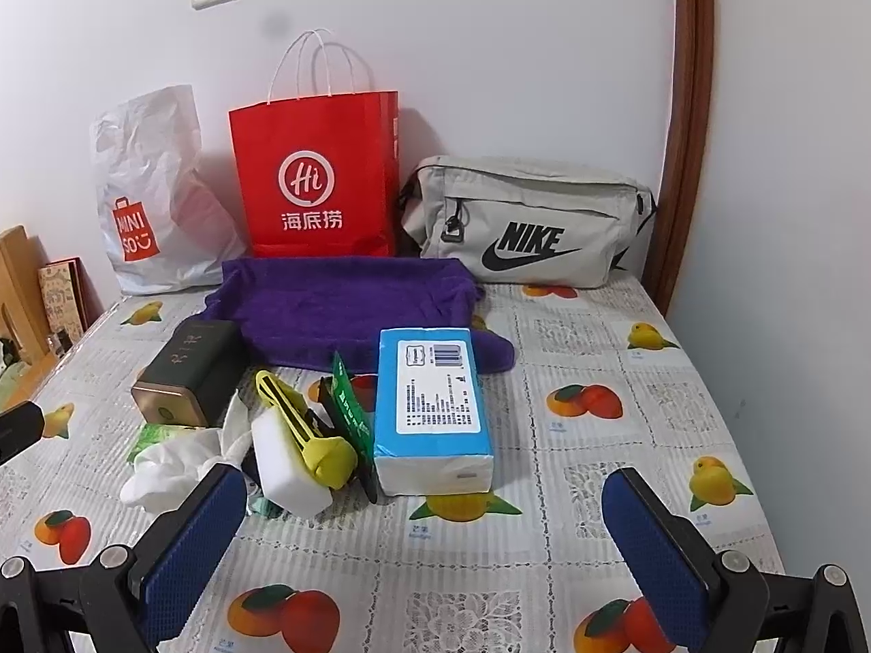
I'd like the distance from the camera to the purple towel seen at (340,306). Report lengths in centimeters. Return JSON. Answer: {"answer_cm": 55.7}
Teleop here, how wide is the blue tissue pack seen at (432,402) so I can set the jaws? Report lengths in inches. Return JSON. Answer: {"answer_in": 3.4}
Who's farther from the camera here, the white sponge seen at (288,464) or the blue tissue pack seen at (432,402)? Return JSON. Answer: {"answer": "blue tissue pack"}
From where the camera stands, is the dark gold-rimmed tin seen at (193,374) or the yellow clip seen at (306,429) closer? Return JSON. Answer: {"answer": "yellow clip"}
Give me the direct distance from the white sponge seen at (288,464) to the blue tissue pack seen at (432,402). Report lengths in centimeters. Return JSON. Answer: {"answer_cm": 12.4}
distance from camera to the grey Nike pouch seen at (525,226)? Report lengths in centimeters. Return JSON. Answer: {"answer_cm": 56.0}
